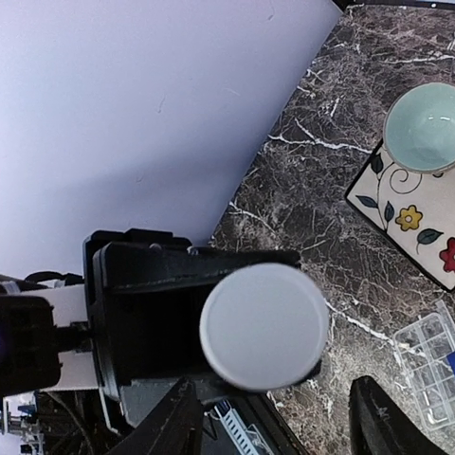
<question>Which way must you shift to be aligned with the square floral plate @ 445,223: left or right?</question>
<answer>Right</answer>
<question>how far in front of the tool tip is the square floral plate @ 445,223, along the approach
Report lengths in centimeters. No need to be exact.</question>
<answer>26 cm</answer>
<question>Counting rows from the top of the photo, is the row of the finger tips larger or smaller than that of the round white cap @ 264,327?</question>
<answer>Larger</answer>
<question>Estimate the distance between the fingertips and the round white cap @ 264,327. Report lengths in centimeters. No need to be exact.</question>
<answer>4 cm</answer>
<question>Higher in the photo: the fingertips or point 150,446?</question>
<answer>The fingertips</answer>
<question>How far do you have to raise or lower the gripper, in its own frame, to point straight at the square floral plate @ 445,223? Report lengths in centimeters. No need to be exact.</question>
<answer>Down: 6 cm</answer>
